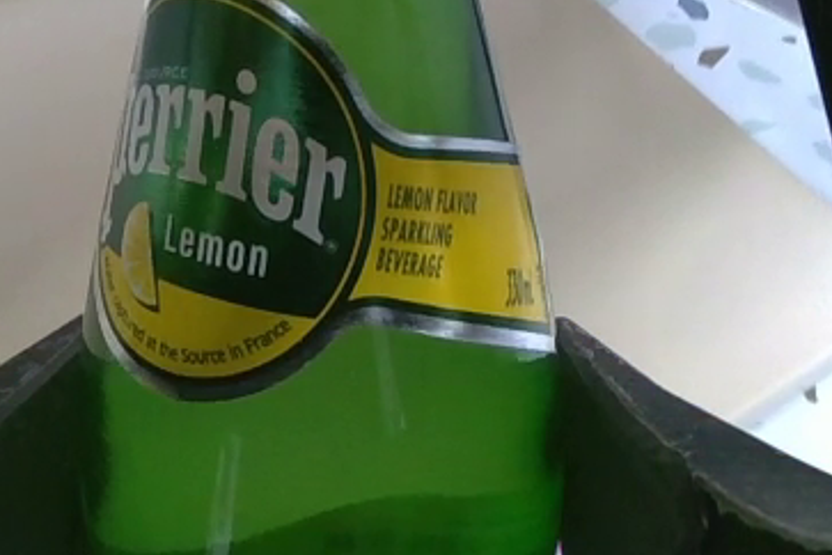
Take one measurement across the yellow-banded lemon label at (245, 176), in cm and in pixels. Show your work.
True size: about 4.1 cm
Edges: (108, 197), (487, 141)
Size in the image = sqrt((487 - 108)^2 + (197 - 141)^2) = 383 px
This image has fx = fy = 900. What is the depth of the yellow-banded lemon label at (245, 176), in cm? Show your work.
Depth = focal length * true size / size in the image = 900 * 4.1 / 383 = 9.6 cm
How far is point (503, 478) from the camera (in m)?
0.099
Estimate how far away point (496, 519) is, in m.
0.099
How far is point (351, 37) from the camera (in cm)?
9.0
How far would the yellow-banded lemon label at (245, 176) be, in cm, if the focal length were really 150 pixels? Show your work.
Depth = focal length * true size / size in the image = 150 * 4.1 / 383 = 1.6 cm
